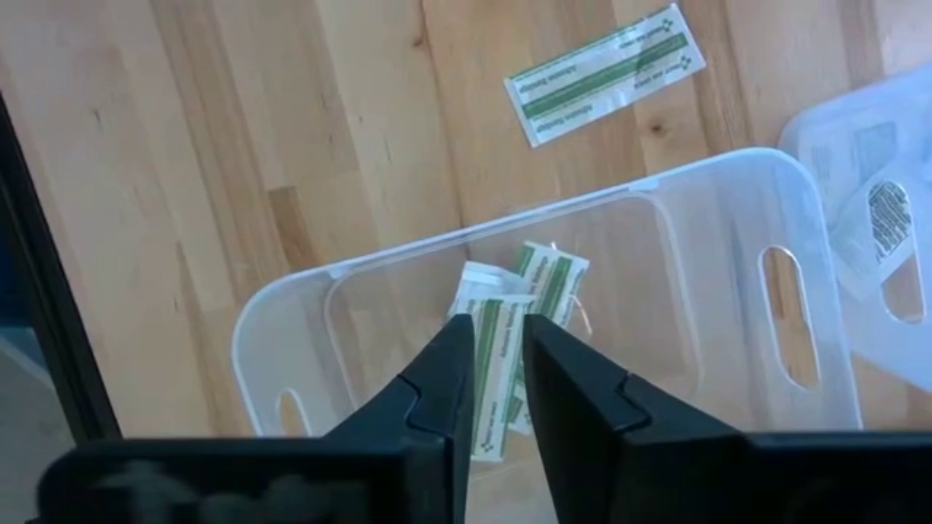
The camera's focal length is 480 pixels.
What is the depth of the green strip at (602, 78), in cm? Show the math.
Actual size ≈ 8.6 cm
Endpoints: (524, 115), (687, 39)
Size in pixels = √((687 - 524)² + (115 - 39)²) = 180 px
Depth = focal length · actual size / size in pixels = 480 · 8.6 / 180 = 22.9 cm
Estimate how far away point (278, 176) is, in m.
0.216
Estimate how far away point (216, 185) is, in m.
0.214
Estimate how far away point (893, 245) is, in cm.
23.2
